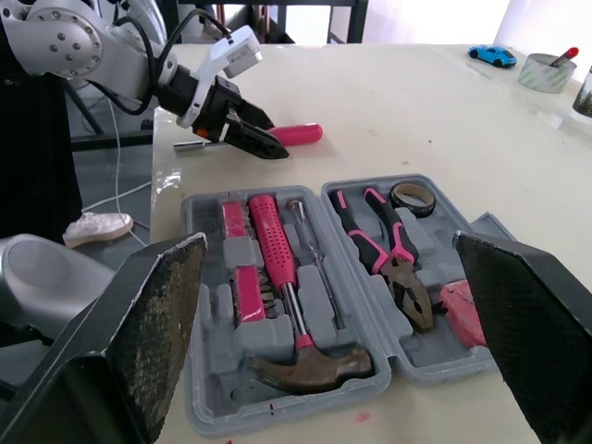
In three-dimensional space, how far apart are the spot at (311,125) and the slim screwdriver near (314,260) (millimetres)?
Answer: ~208 mm
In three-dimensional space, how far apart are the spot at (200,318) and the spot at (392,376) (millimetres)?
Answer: ~132 mm
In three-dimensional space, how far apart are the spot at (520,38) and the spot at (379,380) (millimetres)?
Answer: ~874 mm
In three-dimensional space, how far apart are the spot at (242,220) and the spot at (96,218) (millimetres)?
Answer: ~1059 mm
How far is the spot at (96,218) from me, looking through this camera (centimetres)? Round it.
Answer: I'd estimate 118 cm.
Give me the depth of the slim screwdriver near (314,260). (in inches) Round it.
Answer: 11 in, roughly.
